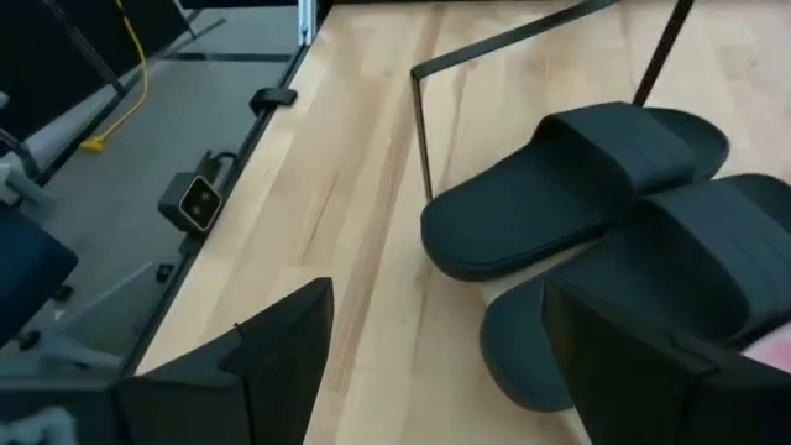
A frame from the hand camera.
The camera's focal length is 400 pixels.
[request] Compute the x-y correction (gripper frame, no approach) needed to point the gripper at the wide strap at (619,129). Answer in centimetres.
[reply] The gripper should go 14.1 centimetres to the right and 2.2 centimetres up.
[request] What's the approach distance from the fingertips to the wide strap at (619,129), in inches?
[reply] 7.1 inches in the pointing direction.
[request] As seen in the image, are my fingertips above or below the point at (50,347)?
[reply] In the image, the fingertips are above the point at (50,347).
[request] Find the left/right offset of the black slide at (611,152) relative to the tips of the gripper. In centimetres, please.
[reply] That's 12.8 centimetres to the right.
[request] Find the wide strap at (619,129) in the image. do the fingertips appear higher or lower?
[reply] In the image, the fingertips appear lower than the wide strap at (619,129).
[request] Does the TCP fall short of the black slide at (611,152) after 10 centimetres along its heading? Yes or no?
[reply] Yes.
